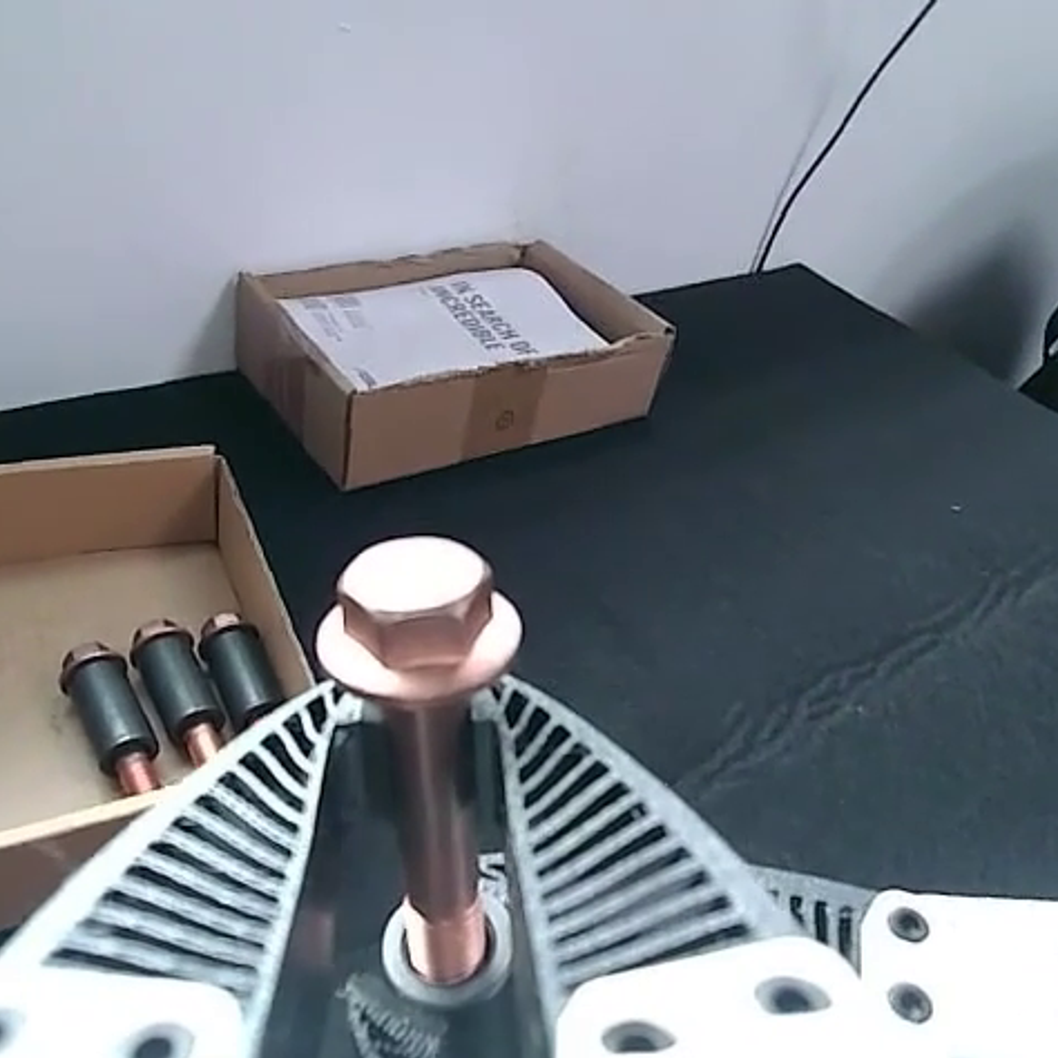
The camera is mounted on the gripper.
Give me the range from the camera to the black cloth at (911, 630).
Estimated at 454 millimeters.
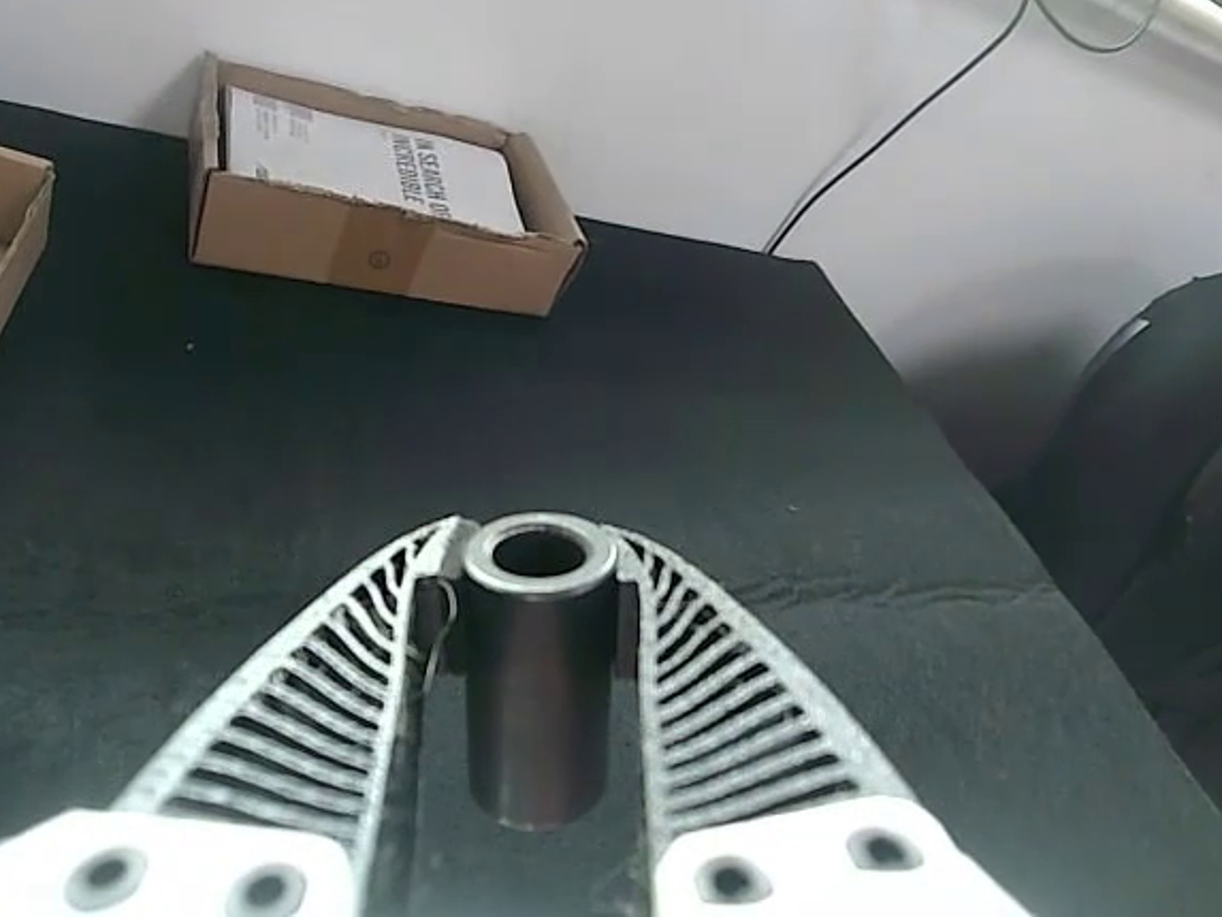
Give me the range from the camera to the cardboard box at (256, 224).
Estimated at 451 millimeters.
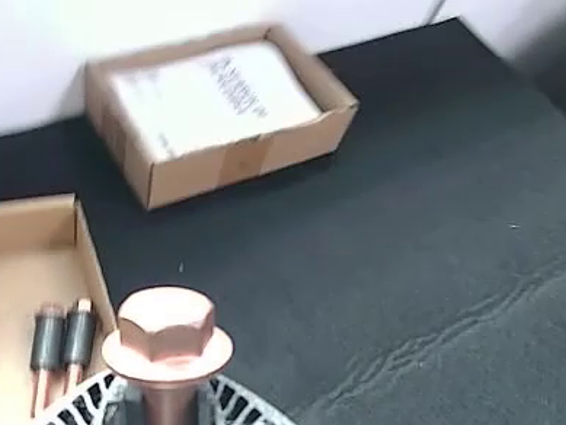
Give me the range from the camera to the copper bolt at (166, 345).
Estimated at 117 millimeters.
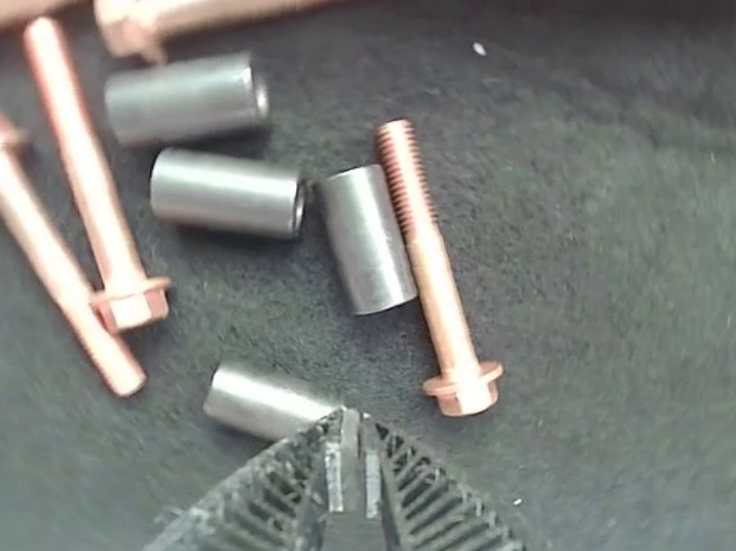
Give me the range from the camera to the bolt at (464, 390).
Estimated at 161 millimeters.
